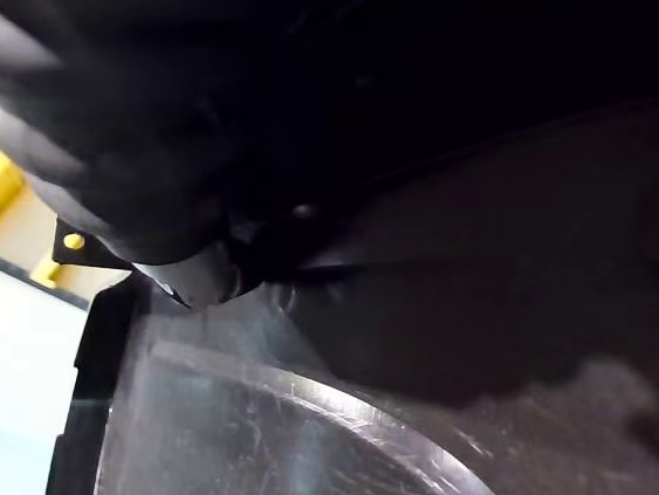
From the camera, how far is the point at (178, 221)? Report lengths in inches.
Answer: 2.8
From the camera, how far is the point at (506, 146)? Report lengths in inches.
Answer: 2.9
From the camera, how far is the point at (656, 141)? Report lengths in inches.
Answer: 2.4
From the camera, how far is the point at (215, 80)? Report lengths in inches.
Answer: 2.0
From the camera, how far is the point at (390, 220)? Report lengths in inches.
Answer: 3.2
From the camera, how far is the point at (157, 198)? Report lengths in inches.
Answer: 2.5
